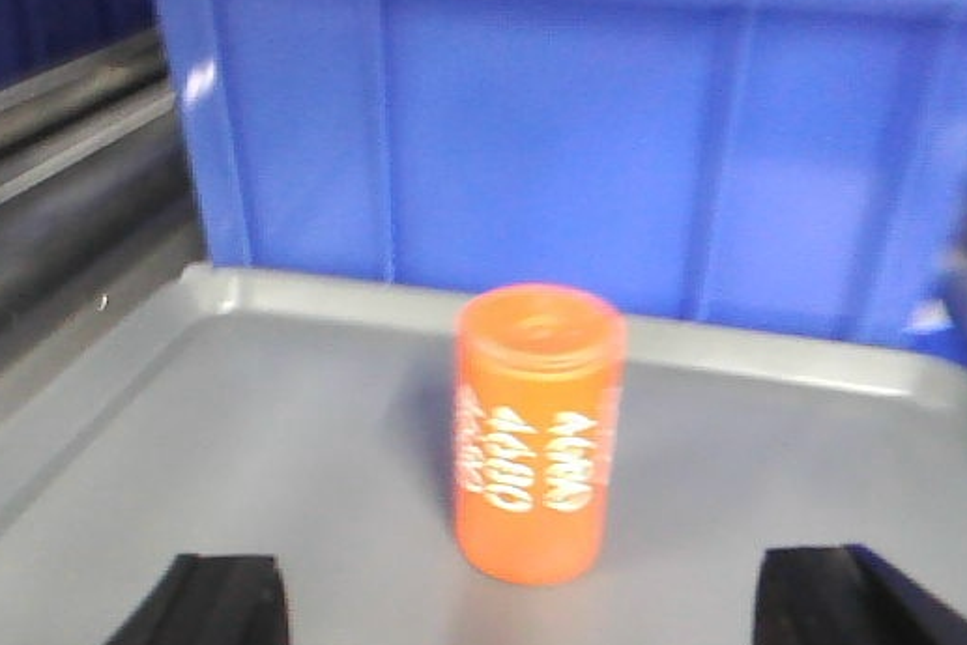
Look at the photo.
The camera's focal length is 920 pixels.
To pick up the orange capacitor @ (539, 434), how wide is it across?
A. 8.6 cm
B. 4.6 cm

B.

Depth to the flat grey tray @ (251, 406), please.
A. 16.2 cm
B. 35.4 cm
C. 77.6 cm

B.

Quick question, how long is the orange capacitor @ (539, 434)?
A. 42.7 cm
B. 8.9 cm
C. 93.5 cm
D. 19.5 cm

B.

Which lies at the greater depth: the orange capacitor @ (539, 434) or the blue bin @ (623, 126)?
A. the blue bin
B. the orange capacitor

A.

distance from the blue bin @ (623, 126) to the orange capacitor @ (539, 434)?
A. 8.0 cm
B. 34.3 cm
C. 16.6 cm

C.

